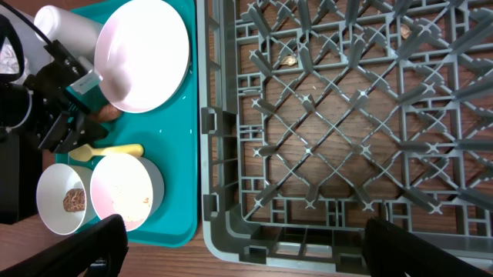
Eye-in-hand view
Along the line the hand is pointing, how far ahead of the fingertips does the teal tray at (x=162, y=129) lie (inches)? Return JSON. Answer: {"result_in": 11.9}
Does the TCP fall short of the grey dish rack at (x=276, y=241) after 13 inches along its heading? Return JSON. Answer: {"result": false}
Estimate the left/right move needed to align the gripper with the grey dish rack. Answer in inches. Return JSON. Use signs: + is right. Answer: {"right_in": 1.4}
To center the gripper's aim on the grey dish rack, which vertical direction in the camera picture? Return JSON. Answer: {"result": "down"}
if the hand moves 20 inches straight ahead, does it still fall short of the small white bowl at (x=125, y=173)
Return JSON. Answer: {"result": false}
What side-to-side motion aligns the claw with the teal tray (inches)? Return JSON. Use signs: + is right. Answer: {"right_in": -5.3}
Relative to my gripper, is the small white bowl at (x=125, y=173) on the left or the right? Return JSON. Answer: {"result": "left"}
